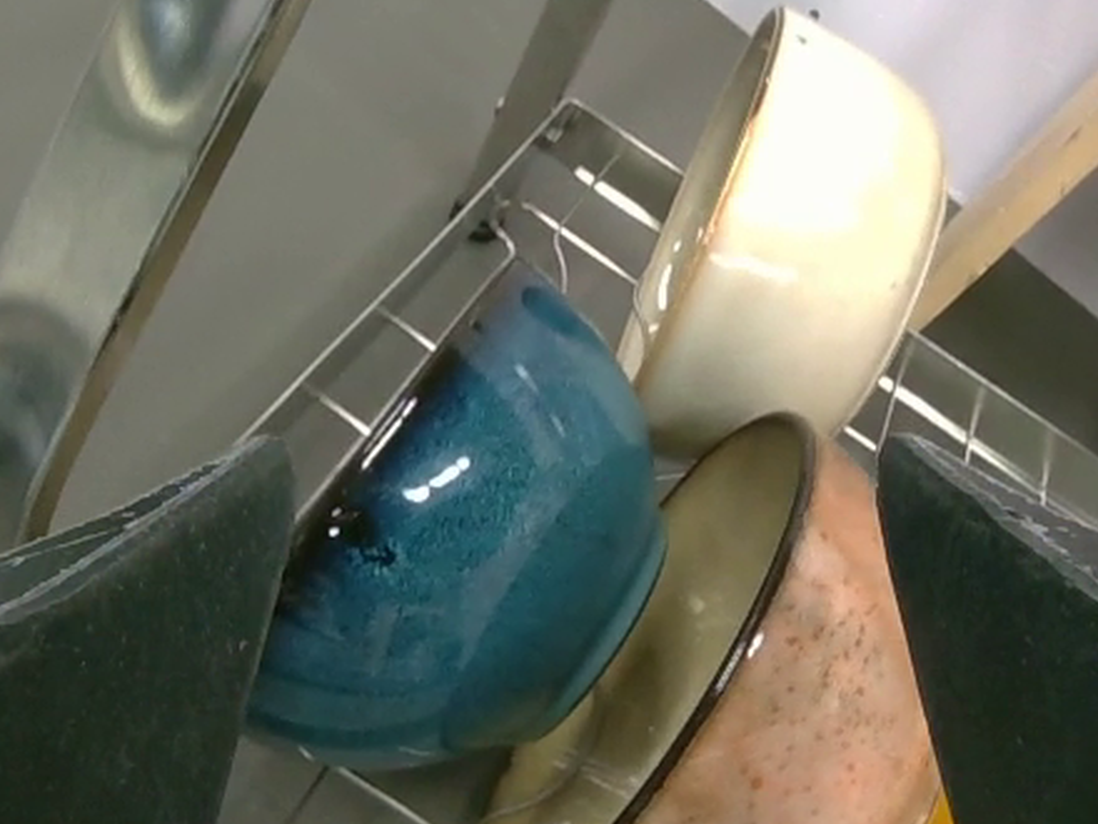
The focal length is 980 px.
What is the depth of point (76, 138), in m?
0.132
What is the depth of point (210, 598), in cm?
11.7
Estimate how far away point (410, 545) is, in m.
0.175
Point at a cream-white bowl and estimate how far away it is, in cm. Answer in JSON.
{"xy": [784, 278], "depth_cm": 24.1}
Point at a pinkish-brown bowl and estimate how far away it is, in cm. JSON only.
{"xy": [744, 767], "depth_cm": 16.6}
